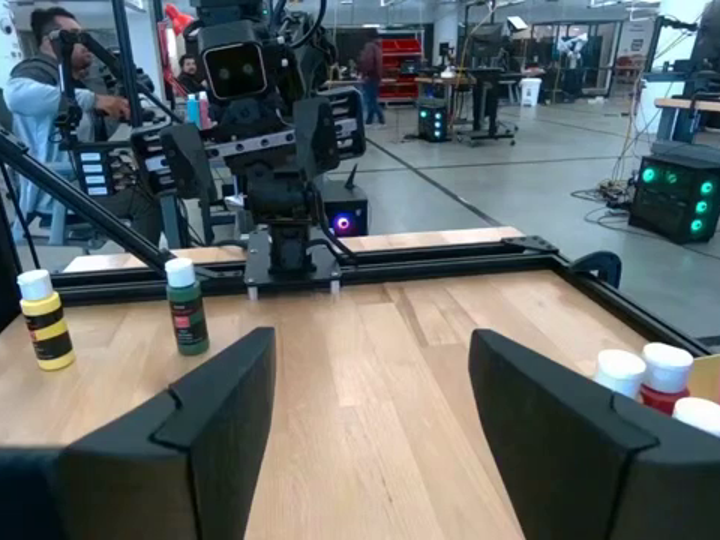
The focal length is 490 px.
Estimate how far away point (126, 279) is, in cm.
66.7
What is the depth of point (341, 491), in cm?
34.3
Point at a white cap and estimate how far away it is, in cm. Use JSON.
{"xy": [699, 411], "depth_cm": 25.8}
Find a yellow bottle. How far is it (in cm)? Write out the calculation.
Location: (42, 309)
Endpoints: (32, 270), (58, 367)
Size in pixels = √((58 - 32)² + (367 - 270)²) = 100 px
Actual size ≈ 10.2 cm
Distance from the camera = focal length · actual size / size in pixels = 490 · 10.2 / 100 = 50.0 cm
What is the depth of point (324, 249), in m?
0.70
